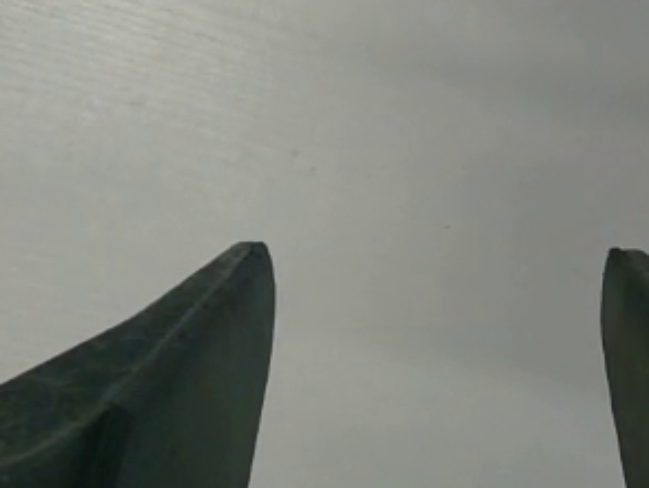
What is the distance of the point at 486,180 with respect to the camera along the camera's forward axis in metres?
0.256

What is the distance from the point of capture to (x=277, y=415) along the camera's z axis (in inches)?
11.54

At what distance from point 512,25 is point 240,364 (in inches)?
5.53

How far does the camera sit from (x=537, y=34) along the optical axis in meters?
0.237

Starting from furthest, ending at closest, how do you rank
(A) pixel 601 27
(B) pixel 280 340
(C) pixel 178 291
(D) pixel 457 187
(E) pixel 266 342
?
1. (B) pixel 280 340
2. (D) pixel 457 187
3. (A) pixel 601 27
4. (E) pixel 266 342
5. (C) pixel 178 291

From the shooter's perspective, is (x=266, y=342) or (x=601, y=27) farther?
(x=601, y=27)

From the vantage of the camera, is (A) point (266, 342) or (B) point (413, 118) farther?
(B) point (413, 118)

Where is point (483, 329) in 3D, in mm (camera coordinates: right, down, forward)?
(47, 24, 277)

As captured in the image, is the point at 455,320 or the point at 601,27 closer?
the point at 601,27

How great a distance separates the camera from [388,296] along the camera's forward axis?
10.76 inches

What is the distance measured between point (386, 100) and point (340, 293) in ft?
0.191

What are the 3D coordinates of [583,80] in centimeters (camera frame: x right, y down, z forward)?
(6.8, -4.2, 24.1)

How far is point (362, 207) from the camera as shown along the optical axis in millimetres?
261

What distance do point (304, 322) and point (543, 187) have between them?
78mm

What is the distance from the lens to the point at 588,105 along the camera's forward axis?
24.4 cm

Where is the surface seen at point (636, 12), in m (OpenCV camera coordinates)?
(0.079, -0.059, 0.232)

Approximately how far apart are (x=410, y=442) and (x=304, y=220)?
8.0cm

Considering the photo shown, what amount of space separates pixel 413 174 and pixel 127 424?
17.7 cm

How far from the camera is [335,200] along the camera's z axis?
0.855 ft

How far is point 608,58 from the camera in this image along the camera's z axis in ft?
0.782

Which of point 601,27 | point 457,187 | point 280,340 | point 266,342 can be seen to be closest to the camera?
point 266,342

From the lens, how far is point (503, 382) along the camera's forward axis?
284 millimetres

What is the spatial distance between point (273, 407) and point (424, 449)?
0.155 ft
